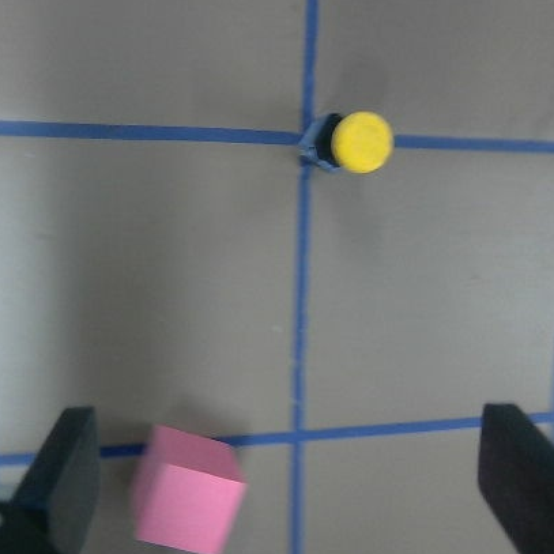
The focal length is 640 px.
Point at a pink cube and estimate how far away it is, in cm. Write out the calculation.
Location: (191, 485)
Edges: (172, 545), (202, 437)
Size in pixels = sqrt((202 - 172)^2 + (545 - 437)^2) = 112 px
True size ≈ 8.0 cm
Depth = focal length * true size / size in pixels = 640 * 8.0 / 112 = 45.7 cm
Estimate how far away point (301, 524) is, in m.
0.529
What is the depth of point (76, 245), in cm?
44.9
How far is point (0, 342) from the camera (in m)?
0.449
